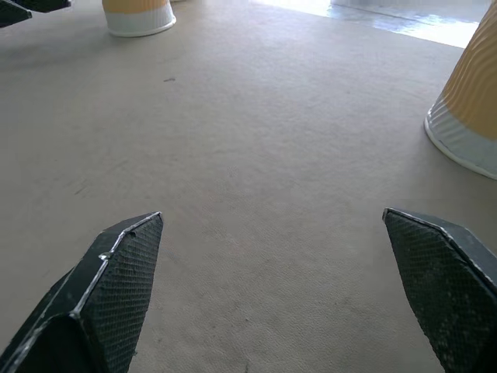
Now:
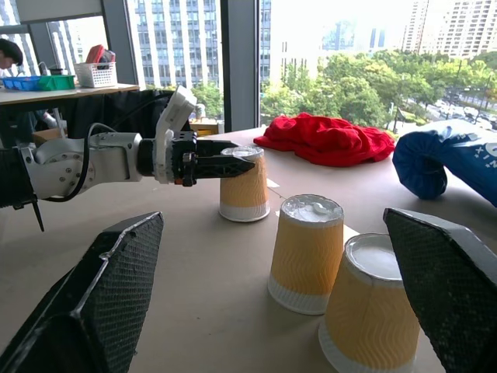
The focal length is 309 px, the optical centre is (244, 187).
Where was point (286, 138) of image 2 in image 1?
out of view
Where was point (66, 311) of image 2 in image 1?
on the gripper
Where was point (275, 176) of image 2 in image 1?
out of view
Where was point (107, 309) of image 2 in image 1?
on the gripper
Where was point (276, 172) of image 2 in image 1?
out of view
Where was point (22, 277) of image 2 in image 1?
out of view
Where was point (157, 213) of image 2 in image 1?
on the gripper
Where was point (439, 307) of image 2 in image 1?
on the gripper
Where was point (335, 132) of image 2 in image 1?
out of view
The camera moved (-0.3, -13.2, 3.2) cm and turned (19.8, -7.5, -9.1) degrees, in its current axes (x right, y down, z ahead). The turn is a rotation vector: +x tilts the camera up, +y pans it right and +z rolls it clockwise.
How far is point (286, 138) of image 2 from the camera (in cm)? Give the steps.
Match in image 1: out of view, so can't triangulate
Estimated depth ~ 67.6 cm
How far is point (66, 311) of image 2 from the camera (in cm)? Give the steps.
Match in image 1: it moves with the camera, so can't triangulate
Estimated depth ~ 5.6 cm
